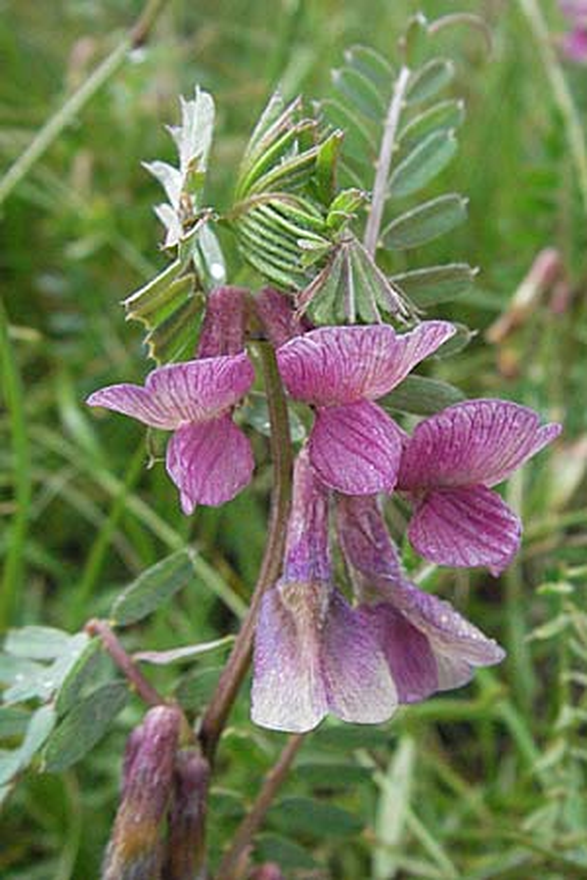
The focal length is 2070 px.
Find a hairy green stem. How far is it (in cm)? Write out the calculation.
Position in the image: (270, 554)
Endpoints: (212, 761), (270, 347)
Size in pixels = sqrt((270 - 212)^2 + (761 - 347)^2) = 418 px
True size: about 3.1 cm
Distance from the camera = focal length * true size / size in pixels = 2070 * 3.1 / 418 = 15.4 cm
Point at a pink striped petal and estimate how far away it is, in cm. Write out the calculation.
Position in the image: (355, 360)
Endpoints: (282, 376), (452, 333)
Size in pixels = sqrt((452 - 282)^2 + (376 - 333)^2) = 175 px
True size: about 1.1 cm
Distance from the camera = focal length * true size / size in pixels = 2070 * 1.1 / 175 = 13.0 cm
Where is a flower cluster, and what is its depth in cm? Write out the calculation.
Position in the image: (347, 487)
Endpoints: (237, 288), (429, 691)
Size in pixels = sqrt((429 - 237)^2 + (691 - 288)^2) = 446 px
True size: about 3.0 cm
Distance from the camera = focal length * true size / size in pixels = 2070 * 3.0 / 446 = 13.9 cm
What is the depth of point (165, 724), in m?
0.16
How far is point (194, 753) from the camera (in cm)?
15.7
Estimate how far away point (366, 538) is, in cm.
14.9
